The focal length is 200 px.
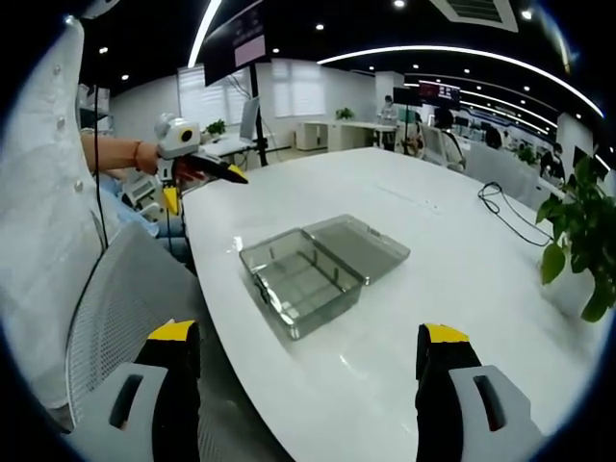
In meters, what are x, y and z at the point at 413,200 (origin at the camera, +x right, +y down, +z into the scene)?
(0.310, -0.104, 0.541)

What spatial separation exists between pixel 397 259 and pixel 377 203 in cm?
25.7

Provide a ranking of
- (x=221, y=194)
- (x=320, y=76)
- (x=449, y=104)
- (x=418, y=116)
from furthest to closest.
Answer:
1. (x=320, y=76)
2. (x=418, y=116)
3. (x=449, y=104)
4. (x=221, y=194)

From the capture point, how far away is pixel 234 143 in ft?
3.179

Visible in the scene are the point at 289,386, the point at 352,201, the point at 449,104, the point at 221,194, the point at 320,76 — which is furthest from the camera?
the point at 320,76

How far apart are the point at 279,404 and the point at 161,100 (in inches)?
219.14

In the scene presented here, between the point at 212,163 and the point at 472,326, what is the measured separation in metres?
0.512

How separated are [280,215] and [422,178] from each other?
1.977 feet

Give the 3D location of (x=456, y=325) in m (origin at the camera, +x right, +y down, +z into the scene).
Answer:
(0.209, 0.127, 0.211)

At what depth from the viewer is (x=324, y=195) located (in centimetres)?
57.8

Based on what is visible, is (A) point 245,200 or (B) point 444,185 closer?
(A) point 245,200

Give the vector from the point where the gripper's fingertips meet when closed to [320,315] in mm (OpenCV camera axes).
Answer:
(9, 30, 96)

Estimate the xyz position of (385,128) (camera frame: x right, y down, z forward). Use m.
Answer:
(1.453, -2.033, 3.282)

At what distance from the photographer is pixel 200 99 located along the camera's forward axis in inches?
138.47

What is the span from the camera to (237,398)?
0.163 metres

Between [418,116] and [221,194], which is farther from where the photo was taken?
[418,116]

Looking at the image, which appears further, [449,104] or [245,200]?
[449,104]

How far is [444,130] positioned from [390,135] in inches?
106.87

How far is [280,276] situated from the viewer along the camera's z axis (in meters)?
0.320

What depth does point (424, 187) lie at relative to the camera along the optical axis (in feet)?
2.076

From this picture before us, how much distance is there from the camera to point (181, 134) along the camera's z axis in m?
0.262

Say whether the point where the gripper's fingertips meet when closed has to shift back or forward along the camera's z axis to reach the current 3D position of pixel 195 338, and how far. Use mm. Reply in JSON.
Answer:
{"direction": "back", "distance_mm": 39}

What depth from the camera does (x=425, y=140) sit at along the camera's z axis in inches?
68.37

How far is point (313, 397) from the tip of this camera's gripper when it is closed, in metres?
0.116

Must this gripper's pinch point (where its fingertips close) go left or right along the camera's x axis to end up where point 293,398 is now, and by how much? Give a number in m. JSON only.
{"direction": "left", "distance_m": 0.021}

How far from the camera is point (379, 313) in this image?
9.94 inches

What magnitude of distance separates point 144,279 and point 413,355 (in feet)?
1.164
